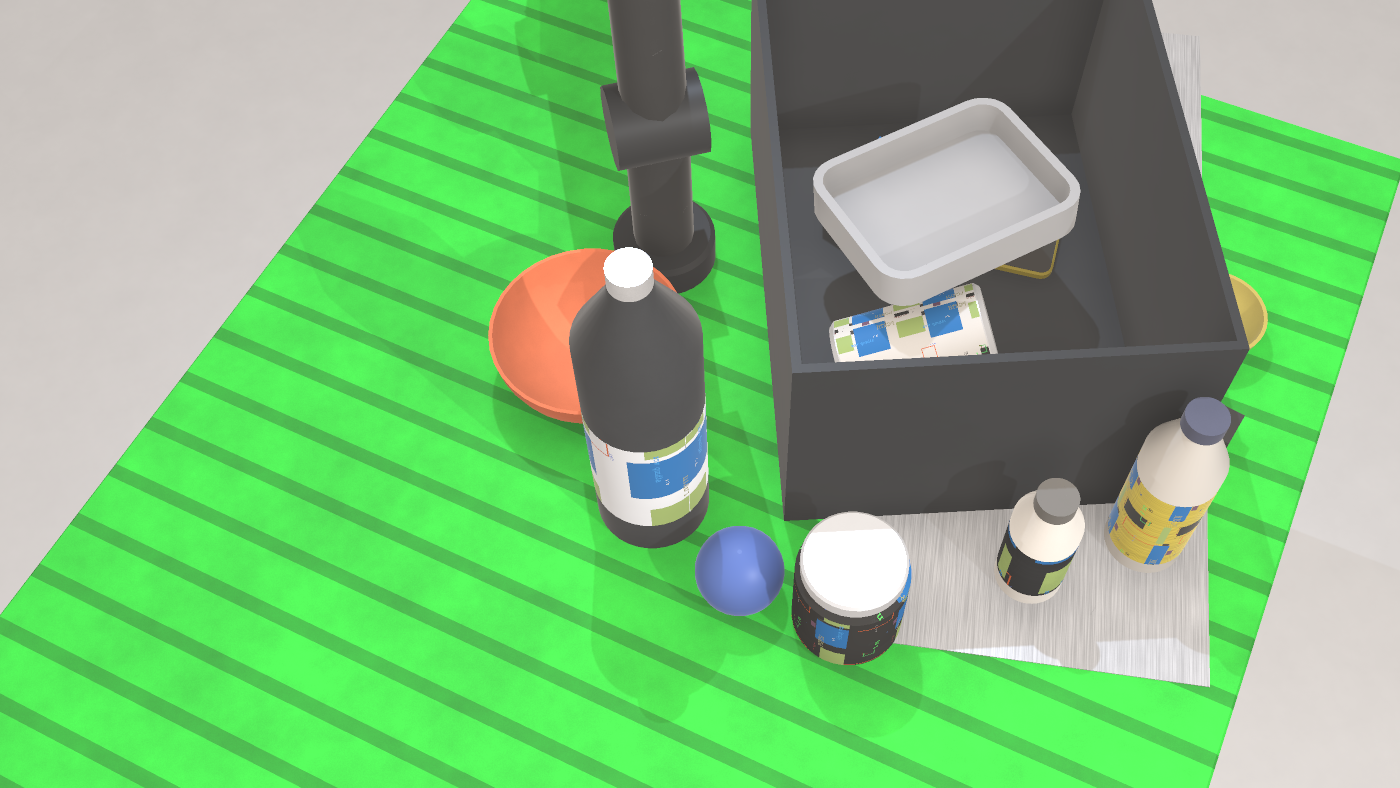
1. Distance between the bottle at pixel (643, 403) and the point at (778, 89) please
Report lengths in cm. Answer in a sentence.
My estimate is 45.8 cm.
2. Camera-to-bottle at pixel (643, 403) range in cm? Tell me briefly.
Somewhere near 97.0 cm.
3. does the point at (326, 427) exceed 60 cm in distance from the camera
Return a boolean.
true
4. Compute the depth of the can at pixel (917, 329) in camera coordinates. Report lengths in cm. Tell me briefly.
About 115.6 cm from the camera.
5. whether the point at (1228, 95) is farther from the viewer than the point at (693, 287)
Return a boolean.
true
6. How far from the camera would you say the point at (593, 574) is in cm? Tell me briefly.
Somewhere near 114.9 cm.
